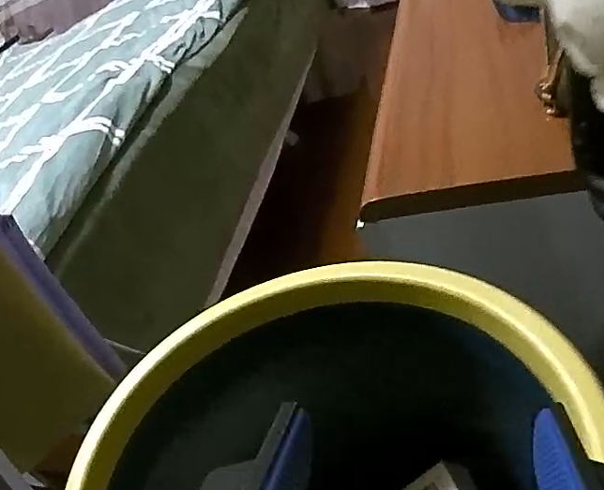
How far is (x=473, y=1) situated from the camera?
2.712ft

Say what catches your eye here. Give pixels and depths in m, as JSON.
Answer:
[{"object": "bin", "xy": [331, 283], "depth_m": 0.270}]

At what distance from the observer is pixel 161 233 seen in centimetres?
96.7

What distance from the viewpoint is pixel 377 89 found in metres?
2.043

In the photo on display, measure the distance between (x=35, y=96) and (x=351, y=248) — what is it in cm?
94.3

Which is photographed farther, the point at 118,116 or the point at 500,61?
the point at 118,116

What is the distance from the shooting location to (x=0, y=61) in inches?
94.11

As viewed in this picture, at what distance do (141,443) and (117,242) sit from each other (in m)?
0.642

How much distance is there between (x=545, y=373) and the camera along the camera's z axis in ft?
0.652

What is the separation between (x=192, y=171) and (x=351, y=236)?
0.521 meters

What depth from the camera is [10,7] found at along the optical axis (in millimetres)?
2962

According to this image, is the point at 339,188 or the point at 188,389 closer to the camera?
the point at 188,389

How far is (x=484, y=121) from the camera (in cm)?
55.4

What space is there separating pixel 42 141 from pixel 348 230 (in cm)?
79.4

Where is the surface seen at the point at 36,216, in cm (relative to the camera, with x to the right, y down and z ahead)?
(-39.0, -4.4, 77.5)

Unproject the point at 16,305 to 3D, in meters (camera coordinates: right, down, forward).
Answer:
(-0.289, 0.055, 0.526)

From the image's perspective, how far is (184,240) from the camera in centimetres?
101.8

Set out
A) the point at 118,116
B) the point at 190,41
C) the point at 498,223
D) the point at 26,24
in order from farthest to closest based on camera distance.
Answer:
the point at 26,24
the point at 190,41
the point at 118,116
the point at 498,223
